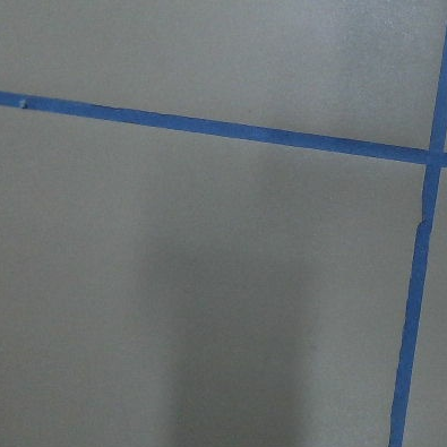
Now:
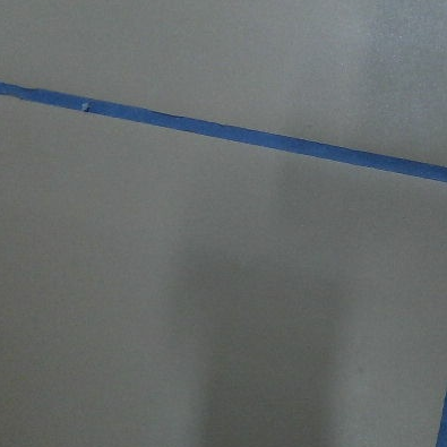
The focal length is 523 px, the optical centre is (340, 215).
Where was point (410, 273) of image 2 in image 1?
[357, 250]
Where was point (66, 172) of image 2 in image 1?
[8, 170]
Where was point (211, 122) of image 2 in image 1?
[151, 112]
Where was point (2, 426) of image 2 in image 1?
out of view
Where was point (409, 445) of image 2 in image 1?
[365, 417]
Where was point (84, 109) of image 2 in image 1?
[21, 106]
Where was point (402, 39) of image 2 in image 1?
[337, 20]
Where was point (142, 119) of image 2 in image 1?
[81, 112]
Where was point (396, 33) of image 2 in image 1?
[331, 14]
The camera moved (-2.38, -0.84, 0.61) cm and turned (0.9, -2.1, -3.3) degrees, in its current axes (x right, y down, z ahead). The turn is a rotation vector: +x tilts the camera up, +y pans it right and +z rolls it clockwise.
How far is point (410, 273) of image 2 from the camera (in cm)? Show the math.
In image 1: (357, 250)
Lens distortion: small
Without the rotation = (357, 250) rotated by (-0.9, 2.1, 3.3) degrees = (374, 260)
Parallax in x = 374 − 410 = -36 px
Pixels from centre = 374 − 340 = 34 px
Depth = (focal length × move right − pixels from centre × move ahead) / parallax = (523 × (-2.38) − 34 × 0.61) / (-36) = (-1244.74 − 20.74) / (-36) = -1265.48 / (-36) = 35.2 cm
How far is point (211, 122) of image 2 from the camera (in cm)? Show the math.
In image 1: (151, 112)
Lens distortion: small
Without the rotation = (151, 112) rotated by (-0.9, 2.1, 3.3) degrees = (179, 112)
Parallax in x = 179 − 211 = -32 px
Pixels from centre = 179 − 340 = -161 px
Depth = (focal length × move right − pixels from centre × move ahead) / parallax = (523 × (-2.38) − (-161) × 0.61) / (-32) = (-1244.74 − (-98.21)) / (-32) = -1146.53 / (-32) = 35.8 cm
